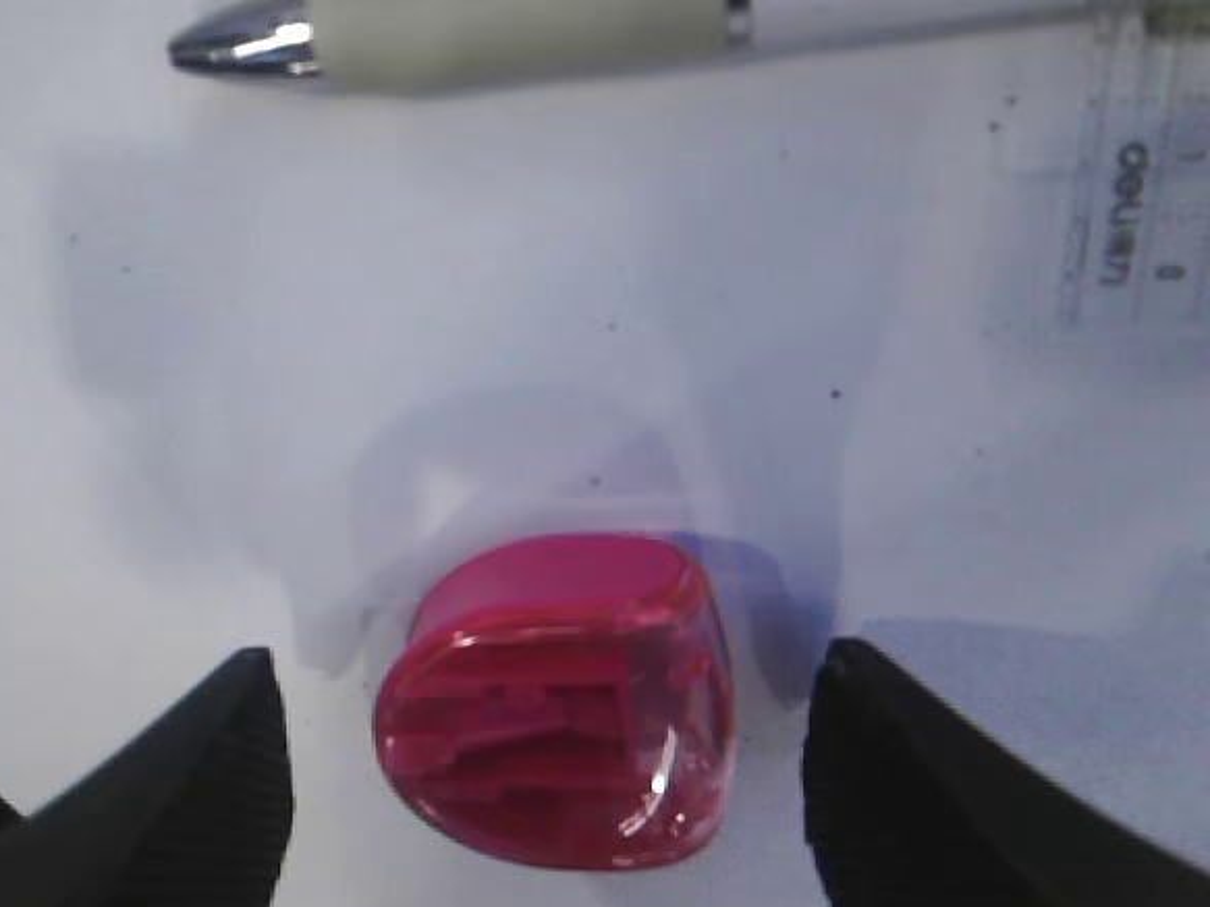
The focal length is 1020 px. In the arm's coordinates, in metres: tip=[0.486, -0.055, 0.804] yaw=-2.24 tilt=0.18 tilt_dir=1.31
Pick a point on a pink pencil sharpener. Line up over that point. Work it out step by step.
Pink pencil sharpener: pixel (557, 700)
Where the gripper would land: (540, 672)
Offset right in the picture ≈ 0.003 m
Offset up in the picture ≈ 0.002 m
Picture right, in the arm's axes = (cos(yaw), sin(yaw)) = (cos(-2.24), sin(-2.24)) = (-0.620, -0.784)
Picture up, in the arm's axes = (-sin(yaw), cos(yaw)) = (0.784, -0.620)
Move = offset right × picture right + offset up × picture up = 0.003 × (-0.620, -0.784) + 0.002 × (0.784, -0.620) = (0.000, -0.004) m
New position = tip + move = (0.486, -0.055) + (0.000, -0.004) = (0.486, -0.059) m
Length of the move = √(0.000² + (-0.004)²) = 0.004 m
Lined up before moving (within 0.02 m)? 0.004 < 0.02, so yes
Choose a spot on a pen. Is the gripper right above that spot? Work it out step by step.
Pen: pixel (507, 34)
Where the gripper would land: (540, 672)
Offset right in the picture ≈ -0.005 m
Offset up in the picture ≈ 0.069 m
Picture right, in the arm's axes = (cos(yaw), sin(yaw)) = (cos(-2.24), sin(-2.24)) = (-0.620, -0.784)
Picture up, in the arm's axes = (-sin(yaw), cos(yaw)) = (0.784, -0.620)
Move = offset right × picture right + offset up × picture up = -0.005 × (-0.620, -0.784) + 0.069 × (0.784, -0.620) = (0.057, -0.039) m
New position = tip + move = (0.486, -0.055) + (0.057, -0.039) = (0.543, -0.094) m
Length of the move = √(0.057² + (-0.039)²) = 0.069 m
Lined up (within 0.02 m)? 0.069 ≥ 0.02, so no
